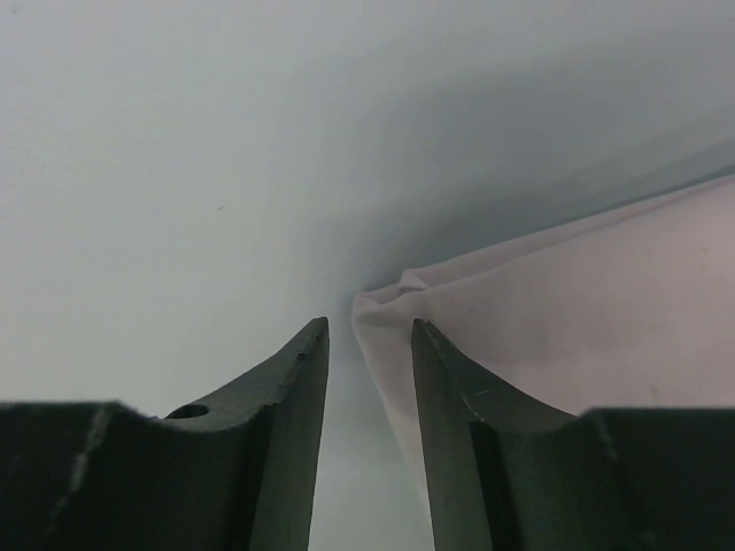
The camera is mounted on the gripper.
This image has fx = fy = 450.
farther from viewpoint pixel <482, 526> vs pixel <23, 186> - Pixel <23, 186>
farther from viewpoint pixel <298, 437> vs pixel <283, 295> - Pixel <283, 295>
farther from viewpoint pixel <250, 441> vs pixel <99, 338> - Pixel <99, 338>
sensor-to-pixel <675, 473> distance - 32 mm
